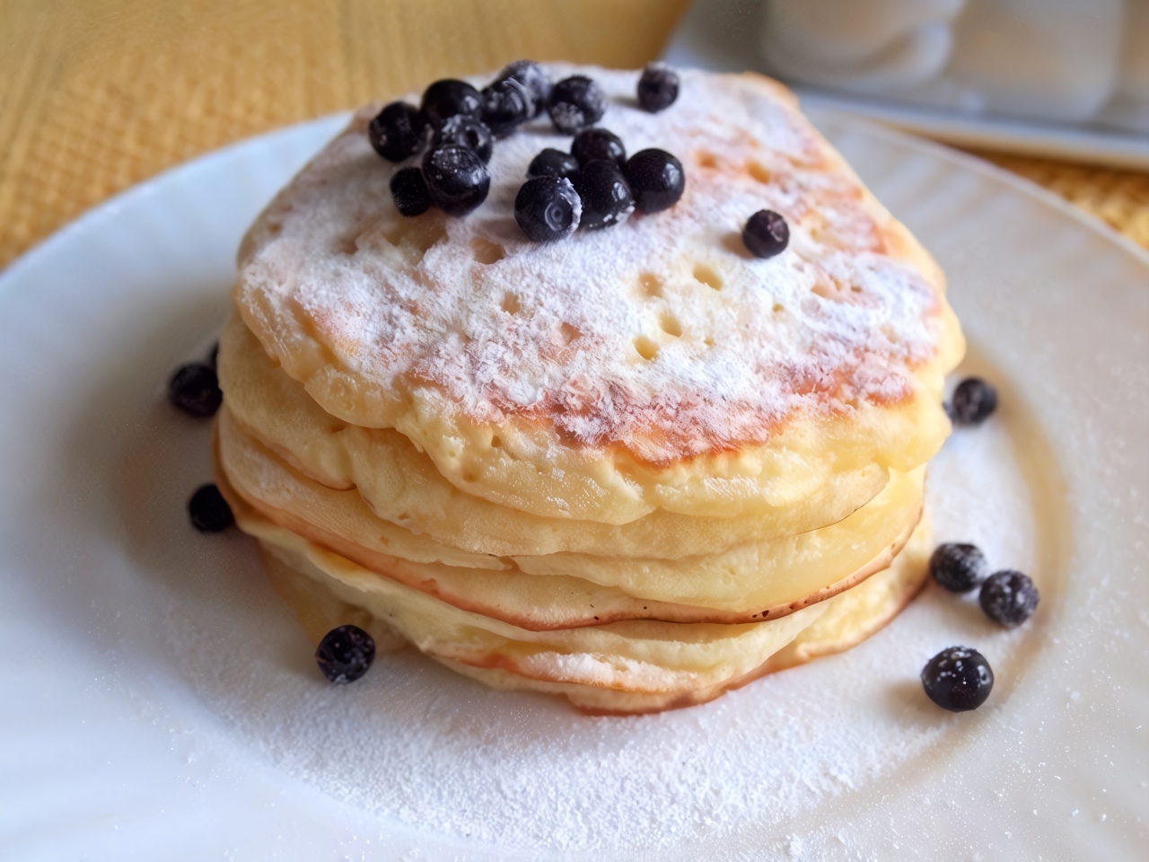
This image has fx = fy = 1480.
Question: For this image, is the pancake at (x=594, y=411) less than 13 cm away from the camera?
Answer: no

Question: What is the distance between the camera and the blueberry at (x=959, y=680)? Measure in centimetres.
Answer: 21.0 cm

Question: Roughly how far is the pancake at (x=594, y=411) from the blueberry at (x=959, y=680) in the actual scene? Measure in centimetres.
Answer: 6.5 cm

